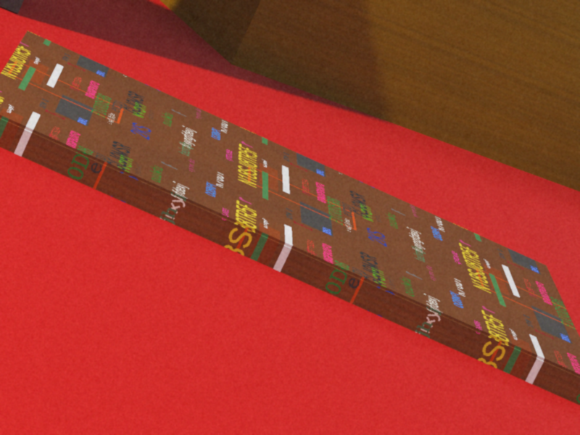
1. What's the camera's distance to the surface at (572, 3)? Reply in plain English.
About 121.5 centimeters from the camera.
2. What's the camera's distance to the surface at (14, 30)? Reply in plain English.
The depth is 98.4 centimeters.
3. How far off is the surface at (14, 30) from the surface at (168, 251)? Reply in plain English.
Best guess: 25.6 centimeters.
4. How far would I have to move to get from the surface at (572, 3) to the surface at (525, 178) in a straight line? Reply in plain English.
Somewhere around 9.6 centimeters.
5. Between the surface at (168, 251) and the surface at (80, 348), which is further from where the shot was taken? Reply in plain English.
The more distant is the surface at (168, 251).
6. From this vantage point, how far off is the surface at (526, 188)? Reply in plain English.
That's 119.5 centimeters.
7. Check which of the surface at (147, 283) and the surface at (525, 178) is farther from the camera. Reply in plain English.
The surface at (525, 178) is farther.
